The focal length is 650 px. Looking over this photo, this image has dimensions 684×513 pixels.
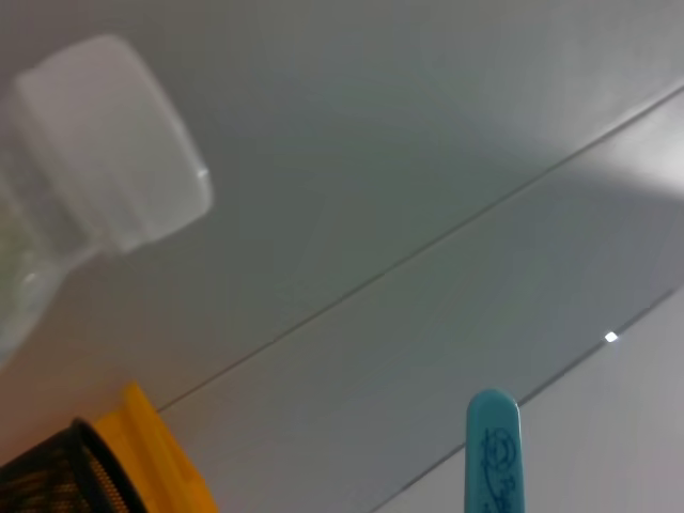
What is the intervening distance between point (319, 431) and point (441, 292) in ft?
0.654

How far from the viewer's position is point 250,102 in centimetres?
44.2

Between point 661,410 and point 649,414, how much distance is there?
16mm

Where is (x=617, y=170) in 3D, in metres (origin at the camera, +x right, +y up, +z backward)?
(0.318, 0.100, -0.741)

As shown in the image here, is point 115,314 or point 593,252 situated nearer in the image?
point 115,314

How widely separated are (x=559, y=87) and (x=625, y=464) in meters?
0.521

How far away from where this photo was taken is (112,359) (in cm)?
49.8

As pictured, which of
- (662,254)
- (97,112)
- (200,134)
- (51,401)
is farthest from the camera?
(662,254)

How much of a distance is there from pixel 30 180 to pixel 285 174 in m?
0.400

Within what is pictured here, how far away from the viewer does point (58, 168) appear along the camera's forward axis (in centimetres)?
9.3

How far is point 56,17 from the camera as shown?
352mm

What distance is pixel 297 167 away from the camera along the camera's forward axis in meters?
0.493

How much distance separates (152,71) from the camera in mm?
394

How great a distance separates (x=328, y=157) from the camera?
1.655 ft

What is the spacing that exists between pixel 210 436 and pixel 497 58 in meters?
0.422

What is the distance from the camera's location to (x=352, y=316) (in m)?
0.626

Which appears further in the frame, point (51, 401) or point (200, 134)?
point (51, 401)

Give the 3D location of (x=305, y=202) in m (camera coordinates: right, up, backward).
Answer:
(-0.023, 0.045, -0.515)

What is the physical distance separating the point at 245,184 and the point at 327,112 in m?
0.081

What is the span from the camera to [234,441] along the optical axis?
634 mm

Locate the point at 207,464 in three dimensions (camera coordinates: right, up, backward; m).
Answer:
(-0.122, -0.198, -0.630)

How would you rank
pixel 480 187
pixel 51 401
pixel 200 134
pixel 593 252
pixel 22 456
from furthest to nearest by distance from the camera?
pixel 593 252, pixel 480 187, pixel 51 401, pixel 200 134, pixel 22 456

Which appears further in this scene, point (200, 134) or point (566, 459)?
point (566, 459)
